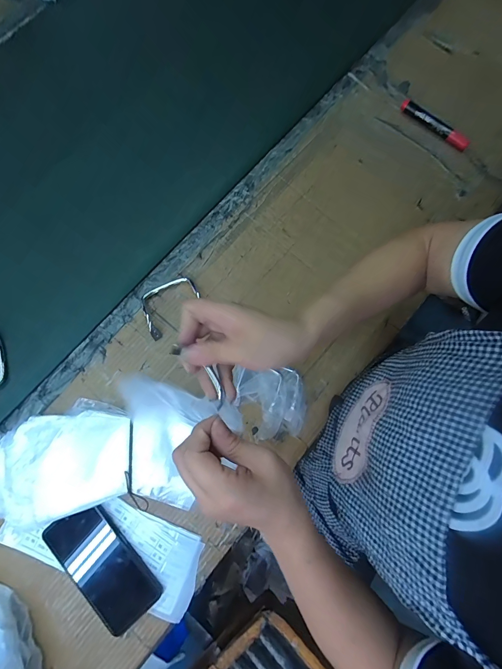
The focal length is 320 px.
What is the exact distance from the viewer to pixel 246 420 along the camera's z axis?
0.468 metres

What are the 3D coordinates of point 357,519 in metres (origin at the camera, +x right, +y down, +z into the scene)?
(0.103, 0.178, 0.310)

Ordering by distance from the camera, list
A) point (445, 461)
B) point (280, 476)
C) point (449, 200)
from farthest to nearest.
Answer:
point (449, 200)
point (280, 476)
point (445, 461)

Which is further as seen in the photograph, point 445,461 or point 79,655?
point 79,655

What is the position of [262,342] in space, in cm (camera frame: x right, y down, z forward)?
(1.0, 0.8, 29.9)

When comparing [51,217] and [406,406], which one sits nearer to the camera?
[406,406]

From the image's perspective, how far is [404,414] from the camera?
0.281 metres

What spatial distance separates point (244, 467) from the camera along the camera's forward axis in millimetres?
269

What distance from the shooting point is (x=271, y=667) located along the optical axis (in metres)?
0.598

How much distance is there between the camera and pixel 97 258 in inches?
24.69

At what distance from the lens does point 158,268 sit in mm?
514

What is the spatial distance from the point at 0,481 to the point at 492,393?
0.568 m

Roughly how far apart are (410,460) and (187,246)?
0.425 m

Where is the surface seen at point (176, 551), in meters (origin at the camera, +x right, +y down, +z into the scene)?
(-0.100, 0.292, 0.429)

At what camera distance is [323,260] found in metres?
0.514

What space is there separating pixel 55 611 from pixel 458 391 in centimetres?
55.0

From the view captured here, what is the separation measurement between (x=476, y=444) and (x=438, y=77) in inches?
27.95

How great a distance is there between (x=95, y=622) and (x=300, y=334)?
17.88 inches

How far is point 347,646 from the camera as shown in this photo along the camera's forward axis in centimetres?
27.8

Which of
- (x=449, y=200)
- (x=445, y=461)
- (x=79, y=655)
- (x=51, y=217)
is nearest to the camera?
(x=445, y=461)

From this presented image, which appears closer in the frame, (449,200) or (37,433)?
(37,433)

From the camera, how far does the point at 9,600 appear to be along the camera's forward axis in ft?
1.334

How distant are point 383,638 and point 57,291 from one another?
694 mm
